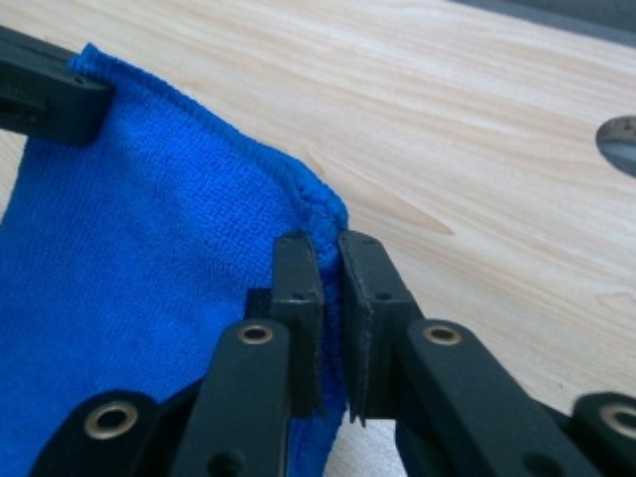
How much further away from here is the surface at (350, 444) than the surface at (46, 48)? 3.2 cm.
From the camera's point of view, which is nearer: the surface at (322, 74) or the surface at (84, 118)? The surface at (84, 118).
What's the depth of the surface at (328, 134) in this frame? 24.7 cm.
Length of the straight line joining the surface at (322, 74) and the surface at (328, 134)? 5.5 cm.
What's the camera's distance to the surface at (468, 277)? 19.5 cm.
